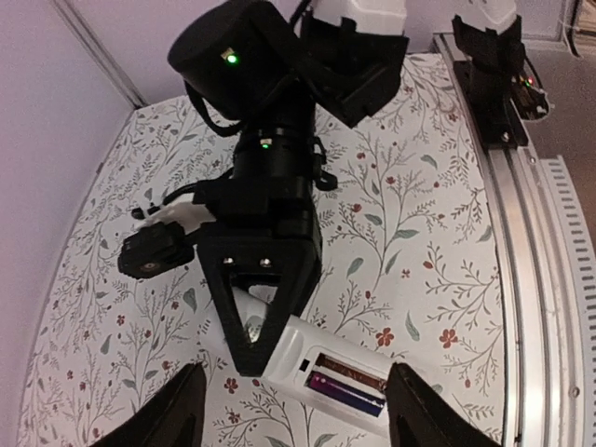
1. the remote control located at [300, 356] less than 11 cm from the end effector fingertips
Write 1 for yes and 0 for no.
1
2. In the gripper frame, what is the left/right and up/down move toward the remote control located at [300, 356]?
0.2 cm to the right; 5.1 cm down
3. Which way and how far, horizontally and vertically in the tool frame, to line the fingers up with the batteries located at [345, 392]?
2.7 cm to the right; 6.3 cm down
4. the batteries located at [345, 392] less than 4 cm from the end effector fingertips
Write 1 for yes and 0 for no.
0
